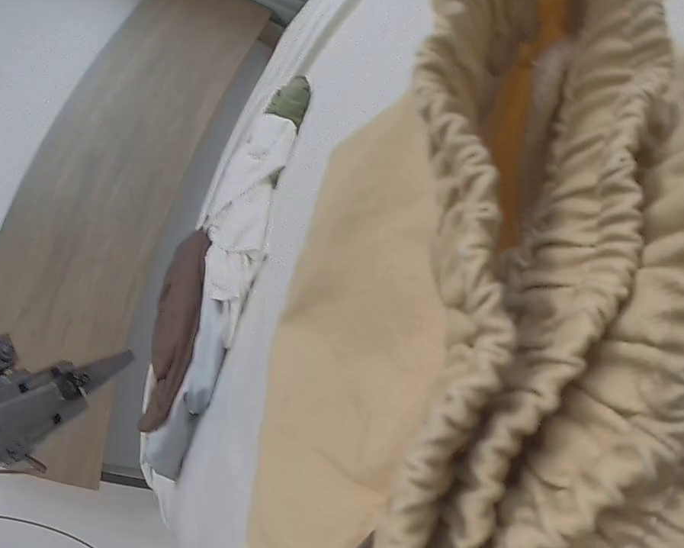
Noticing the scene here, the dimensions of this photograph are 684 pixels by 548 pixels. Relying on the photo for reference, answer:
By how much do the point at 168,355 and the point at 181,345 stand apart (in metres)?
0.048

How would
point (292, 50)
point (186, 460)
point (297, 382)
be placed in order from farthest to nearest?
point (292, 50)
point (186, 460)
point (297, 382)

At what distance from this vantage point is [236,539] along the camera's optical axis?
0.289 metres

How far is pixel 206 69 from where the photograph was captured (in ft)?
3.852

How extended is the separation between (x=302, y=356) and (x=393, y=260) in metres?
0.073

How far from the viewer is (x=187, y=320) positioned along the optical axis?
1.745ft

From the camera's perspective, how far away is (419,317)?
13.6 cm

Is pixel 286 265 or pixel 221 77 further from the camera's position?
pixel 221 77

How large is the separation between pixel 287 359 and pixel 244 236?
0.275m

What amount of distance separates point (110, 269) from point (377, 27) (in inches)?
33.91

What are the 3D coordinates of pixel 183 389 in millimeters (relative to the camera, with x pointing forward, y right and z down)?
(476, -198, 134)

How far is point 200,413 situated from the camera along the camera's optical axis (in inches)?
19.09

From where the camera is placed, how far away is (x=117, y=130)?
1.032 meters

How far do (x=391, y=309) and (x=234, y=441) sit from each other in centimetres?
26.4

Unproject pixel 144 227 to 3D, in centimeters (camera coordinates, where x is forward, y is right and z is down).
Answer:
(102.1, -51.2, -12.1)

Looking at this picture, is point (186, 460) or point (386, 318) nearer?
point (386, 318)

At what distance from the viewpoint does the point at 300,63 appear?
63.7cm

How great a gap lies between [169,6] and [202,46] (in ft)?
0.627

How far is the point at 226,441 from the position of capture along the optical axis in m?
0.368

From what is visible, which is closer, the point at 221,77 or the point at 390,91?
the point at 390,91

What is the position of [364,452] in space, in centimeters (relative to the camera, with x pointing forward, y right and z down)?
(13.7, 0.6, 6.4)

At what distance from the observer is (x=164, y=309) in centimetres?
69.2

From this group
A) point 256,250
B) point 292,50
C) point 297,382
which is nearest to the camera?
point 297,382
